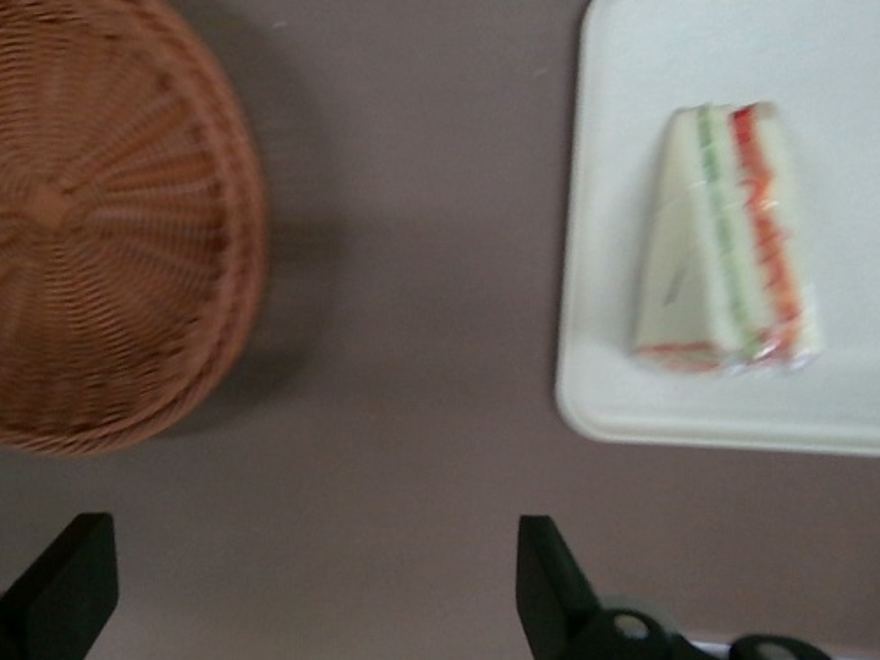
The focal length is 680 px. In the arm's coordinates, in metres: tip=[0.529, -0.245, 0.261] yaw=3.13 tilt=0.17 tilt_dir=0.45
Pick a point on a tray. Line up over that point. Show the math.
Tray: at (859, 32)
Where the gripper would land: (415, 288)
Error right in the image: about 0.226 m
Error up in the image: about 0.139 m
Image right, in the arm's axes = (cos(yaw), sin(yaw)) = (cos(3.13), sin(3.13)) = (-1.000, 0.012)
Image up, in the arm's axes = (-sin(yaw), cos(yaw)) = (-0.012, -1.000)
Move = error right * image right + error up * image up = 0.226 * (-1.000, 0.012) + 0.139 * (-0.012, -1.000) = (-0.228, -0.136) m
Goal = tip + move = (0.529, -0.245) + (-0.228, -0.136) = (0.301, -0.381) m
Distance to move = sqrt((-0.228)^2 + (-0.136)^2) = 0.265 m
Lined up to begin with (within 0.02 m)? 0.265 >= 0.02, so no
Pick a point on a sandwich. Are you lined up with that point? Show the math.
Sandwich: at (718, 243)
Where the gripper would land: (415, 288)
Error right in the image: about 0.157 m
Error up in the image: about 0.036 m
Image right, in the arm's axes = (cos(yaw), sin(yaw)) = (cos(3.13), sin(3.13)) = (-1.000, 0.012)
Image up, in the arm's axes = (-sin(yaw), cos(yaw)) = (-0.012, -1.000)
Move = error right * image right + error up * image up = 0.157 * (-1.000, 0.012) + 0.036 * (-0.012, -1.000) = (-0.157, -0.034) m
Goal = tip + move = (0.529, -0.245) + (-0.157, -0.034) = (0.372, -0.279) m
Distance to move = sqrt((-0.157)^2 + (-0.034)^2) = 0.161 m
Lined up (within 0.02 m)? 0.161 >= 0.02, so no
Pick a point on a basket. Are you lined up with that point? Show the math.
Basket: at (16, 192)
Where the gripper would land: (415, 288)
Error right in the image: about -0.248 m
Error up in the image: about 0.059 m
Image right, in the arm's axes = (cos(yaw), sin(yaw)) = (cos(3.13), sin(3.13)) = (-1.000, 0.012)
Image up, in the arm's axes = (-sin(yaw), cos(yaw)) = (-0.012, -1.000)
Move = error right * image right + error up * image up = -0.248 * (-1.000, 0.012) + 0.059 * (-0.012, -1.000) = (0.247, -0.062) m
Goal = tip + move = (0.529, -0.245) + (0.247, -0.062) = (0.776, -0.307) m
Distance to move = sqrt(0.247^2 + (-0.062)^2) = 0.255 m
Lined up (within 0.02 m)? 0.255 >= 0.02, so no
